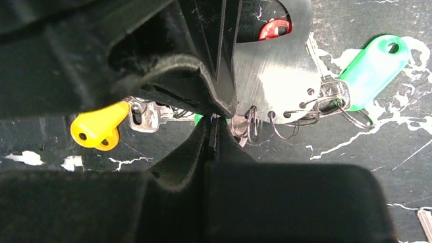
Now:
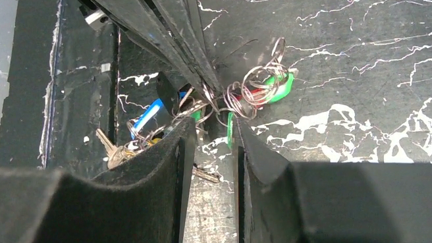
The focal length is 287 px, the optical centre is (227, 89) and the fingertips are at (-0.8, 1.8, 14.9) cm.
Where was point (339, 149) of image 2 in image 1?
[386, 103]
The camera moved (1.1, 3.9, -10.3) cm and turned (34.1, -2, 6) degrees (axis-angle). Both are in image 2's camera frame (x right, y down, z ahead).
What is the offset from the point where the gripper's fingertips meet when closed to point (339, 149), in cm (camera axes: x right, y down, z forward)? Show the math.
Match in image 1: (386, 103)
Lens distortion: small
Corrected for the turn = (386, 103) rotated by (-34.1, 2, -6) degrees = (449, 282)
Disparity in y = 282 - 149 = 133 px
Pixels from centre = 282 - 89 = 193 px
Depth = (focal length * move down - pixels from centre * move ahead) / disparity = (287 * 3.9 - 193 * (-10.3)) / 133 = (1119.3 - (-1987.9)) / 133 = 3107.2 / 133 = 23.4 cm
Right of the camera = (x - centre x) * depth / focal length = (339 - 227) * 23.4 / 287 = 9.1 cm
Down from the camera = (y - centre y) * depth / focal length = (149 - 89) * 23.4 / 287 = 4.9 cm
From the fingertips = (right, down, depth) - fingertips = (9.1, 4.9, 23.4) - (-0.8, 1.8, 14.9) = (9.9, 3.1, 8.5) cm
Would the fingertips close on that exact spot? no
